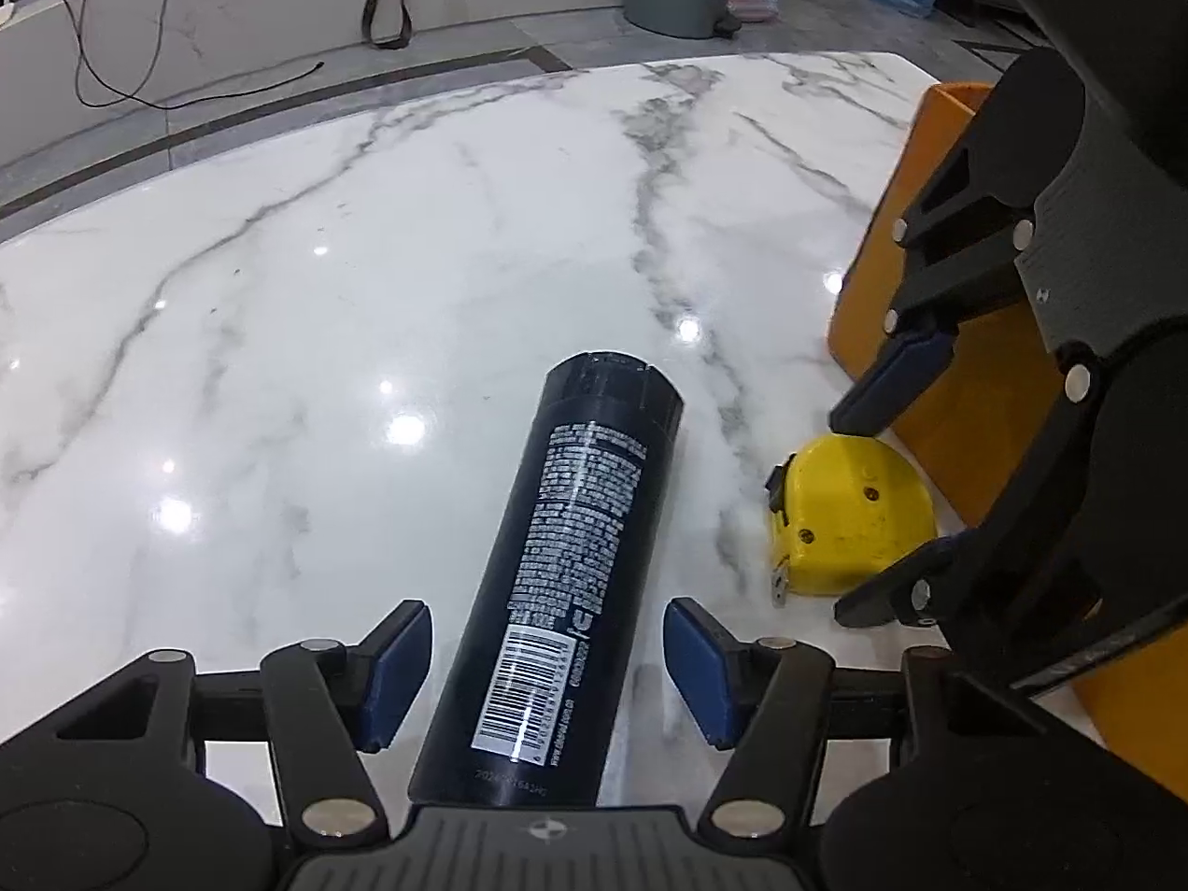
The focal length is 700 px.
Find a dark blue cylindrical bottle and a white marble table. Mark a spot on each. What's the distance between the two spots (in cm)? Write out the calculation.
Dark blue cylindrical bottle: at (575, 563), depth ≈ 16.6 cm
White marble table: at (263, 310), depth ≈ 25.4 cm
Gap in the image plane ≈ 14.3 cm
Depth gap = 25.4 − 16.6 = 8.8 cm
Total distance = √(gap in the image plane² + depth gap²) = √(14.3² + 8.8²) = 16.8 cm
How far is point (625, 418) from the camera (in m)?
0.192
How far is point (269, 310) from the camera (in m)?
0.254
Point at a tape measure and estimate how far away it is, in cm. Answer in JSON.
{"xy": [855, 527], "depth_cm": 18.8}
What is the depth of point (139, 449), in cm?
21.4
